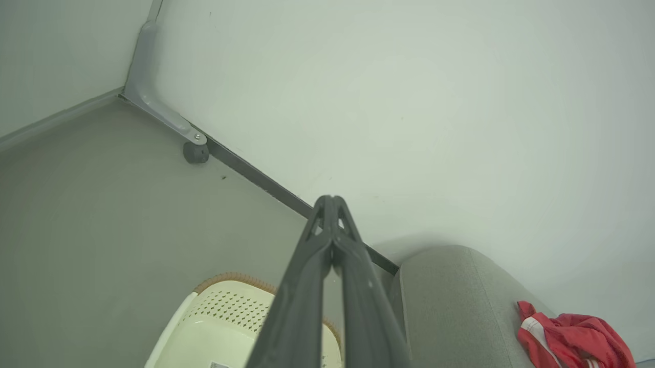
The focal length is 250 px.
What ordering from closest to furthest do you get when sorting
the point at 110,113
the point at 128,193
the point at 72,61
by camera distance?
the point at 72,61, the point at 128,193, the point at 110,113

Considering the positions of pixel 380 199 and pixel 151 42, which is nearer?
pixel 151 42

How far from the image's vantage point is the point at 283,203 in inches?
31.86

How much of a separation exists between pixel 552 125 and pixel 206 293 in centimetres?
78.3

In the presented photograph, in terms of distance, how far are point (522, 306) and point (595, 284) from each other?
1.734 feet

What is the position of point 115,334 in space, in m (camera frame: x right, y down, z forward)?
(-0.345, 0.225, 0.378)

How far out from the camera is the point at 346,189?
0.741 meters

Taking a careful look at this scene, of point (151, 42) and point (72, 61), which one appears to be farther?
point (151, 42)

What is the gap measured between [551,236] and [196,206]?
3.312 ft

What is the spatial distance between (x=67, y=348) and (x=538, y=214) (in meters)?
1.054

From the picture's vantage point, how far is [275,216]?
760mm

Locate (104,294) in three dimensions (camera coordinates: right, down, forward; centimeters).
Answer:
(-37.9, 16.6, 39.6)

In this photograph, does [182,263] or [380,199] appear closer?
[182,263]

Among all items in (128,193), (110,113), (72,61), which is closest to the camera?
(72,61)

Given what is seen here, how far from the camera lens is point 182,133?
63.3 cm

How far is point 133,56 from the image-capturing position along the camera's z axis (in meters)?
0.536

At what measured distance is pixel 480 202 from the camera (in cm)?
69.2

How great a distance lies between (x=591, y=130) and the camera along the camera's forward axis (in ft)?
1.742

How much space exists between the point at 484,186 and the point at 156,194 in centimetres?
82.2

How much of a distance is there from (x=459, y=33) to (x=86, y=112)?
800 mm

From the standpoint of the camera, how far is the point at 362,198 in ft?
2.468

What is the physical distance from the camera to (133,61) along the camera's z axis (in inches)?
21.28

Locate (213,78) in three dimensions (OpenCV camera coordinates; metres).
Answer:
(-0.284, -0.287, 0.597)
